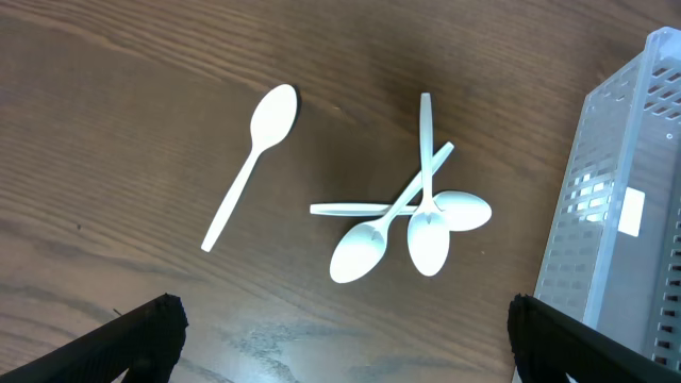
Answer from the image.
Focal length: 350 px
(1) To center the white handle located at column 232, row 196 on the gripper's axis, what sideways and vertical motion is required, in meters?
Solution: left 0.102m, down 0.072m
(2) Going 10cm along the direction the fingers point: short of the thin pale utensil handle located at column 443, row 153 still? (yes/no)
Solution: yes
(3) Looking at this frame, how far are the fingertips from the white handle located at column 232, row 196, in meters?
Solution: approx. 0.247m
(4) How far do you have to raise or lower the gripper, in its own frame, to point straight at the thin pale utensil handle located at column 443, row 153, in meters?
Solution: down 0.040m
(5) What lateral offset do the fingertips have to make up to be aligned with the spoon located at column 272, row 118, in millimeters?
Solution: left 65mm
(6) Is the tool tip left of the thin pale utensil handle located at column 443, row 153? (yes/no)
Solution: yes
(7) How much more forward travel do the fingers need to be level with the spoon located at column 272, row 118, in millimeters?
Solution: approx. 249mm
